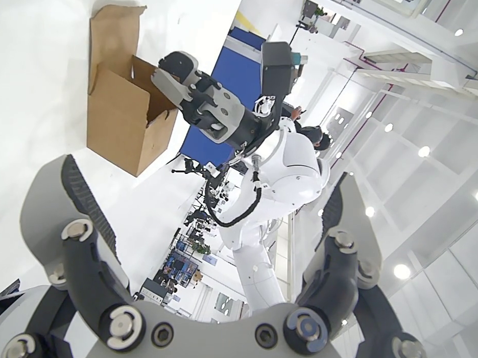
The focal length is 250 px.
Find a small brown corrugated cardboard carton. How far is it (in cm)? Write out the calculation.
Location: (130, 122)
Edges: (129, 173), (135, 6)
Apparent size = sqrt((135 - 129)^2 + (173 - 6)^2) = 167 px
Real size ≈ 19.8 cm
Depth = focal length * real size / apparent size = 250 * 19.8 / 167 = 29.6 cm
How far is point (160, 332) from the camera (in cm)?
6.1
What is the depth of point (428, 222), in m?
4.35
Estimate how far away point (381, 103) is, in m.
6.15
